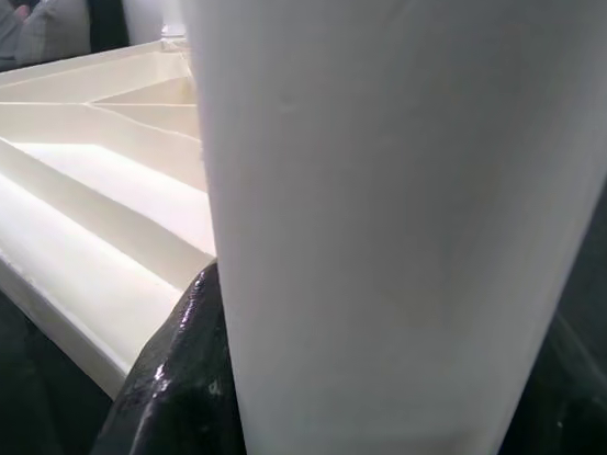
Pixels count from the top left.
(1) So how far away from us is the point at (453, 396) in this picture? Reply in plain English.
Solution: As far as I can tell, the point at (453, 396) is 2.1 inches from the camera.
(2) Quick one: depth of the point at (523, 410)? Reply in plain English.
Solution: The point at (523, 410) lies at roughly 2.3 inches from the camera.
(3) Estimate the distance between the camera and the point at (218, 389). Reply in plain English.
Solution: In this image, the depth of the point at (218, 389) is roughly 2.2 inches.
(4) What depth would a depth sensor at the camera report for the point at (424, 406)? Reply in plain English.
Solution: The camera sees the point at (424, 406) at a depth of 2.1 inches.
